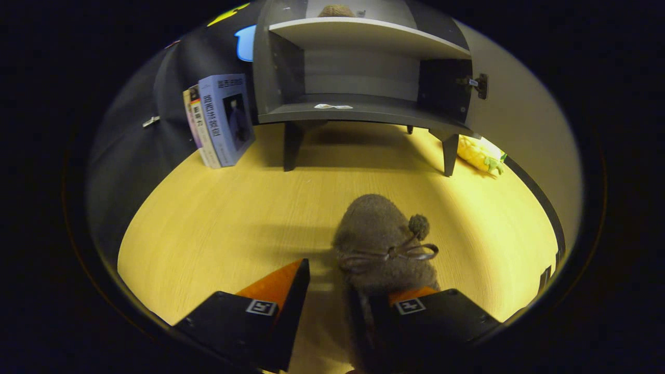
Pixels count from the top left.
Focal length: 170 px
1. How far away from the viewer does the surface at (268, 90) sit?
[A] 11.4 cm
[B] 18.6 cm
B
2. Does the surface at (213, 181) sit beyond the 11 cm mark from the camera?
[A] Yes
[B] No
A
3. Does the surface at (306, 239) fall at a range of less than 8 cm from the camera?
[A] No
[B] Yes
A
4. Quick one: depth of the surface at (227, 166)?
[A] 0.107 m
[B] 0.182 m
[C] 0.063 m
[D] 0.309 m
D
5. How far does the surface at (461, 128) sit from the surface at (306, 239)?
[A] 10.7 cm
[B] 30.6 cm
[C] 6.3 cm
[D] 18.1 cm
B
